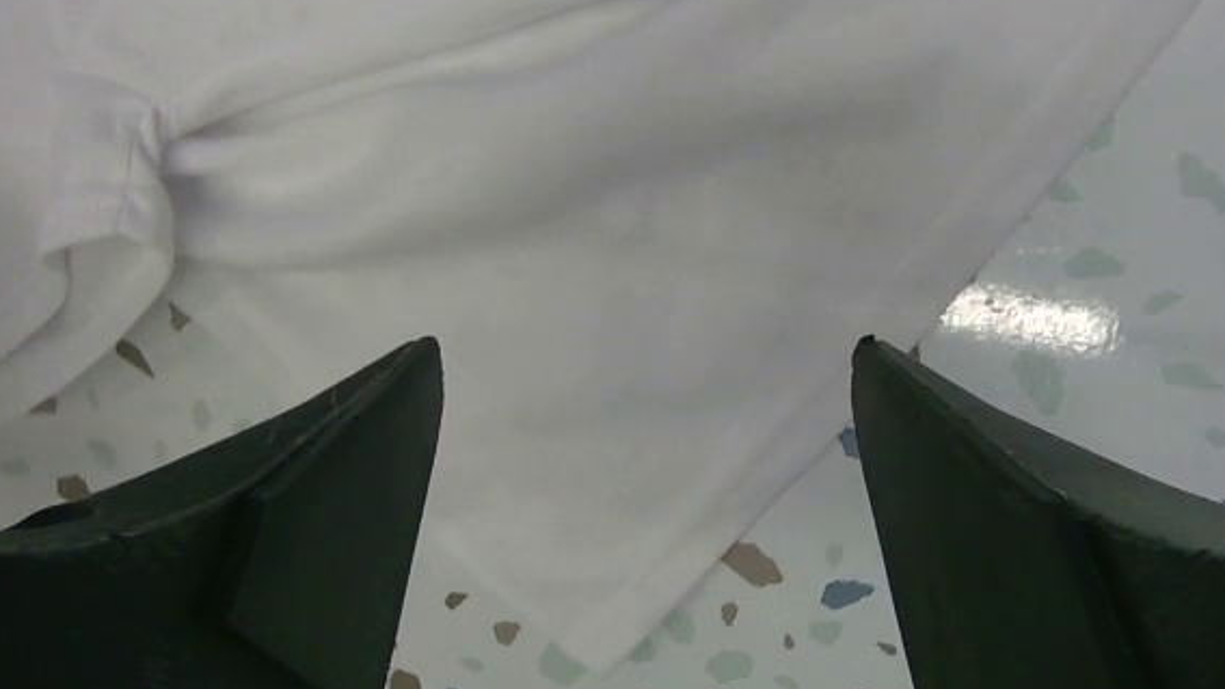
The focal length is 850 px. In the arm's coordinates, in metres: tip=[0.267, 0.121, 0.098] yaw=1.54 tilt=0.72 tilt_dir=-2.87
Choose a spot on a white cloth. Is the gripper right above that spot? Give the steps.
White cloth: at (631, 63)
Spot straight below the gripper: (733, 259)
Error right in the picture ≈ -0.029 m
Error up in the picture ≈ 0.053 m
Picture right, in the arm's axes = (cos(yaw), sin(yaw)) = (cos(1.54), sin(1.54)) = (0.031, 1.000)
Picture up, in the arm's axes = (-sin(yaw), cos(yaw)) = (-1.000, 0.031)
Move = error right × picture right + error up × picture up = -0.029 × (0.031, 1.000) + 0.053 × (-1.000, 0.031) = (-0.054, -0.027) m
New position = tip + move = (0.267, 0.121) + (-0.054, -0.027) = (0.213, 0.094) m
Length of the move = √((-0.054)² + (-0.027)²) = 0.060 m
Lined up (within 0.02 m)? 0.060 ≥ 0.02, so no
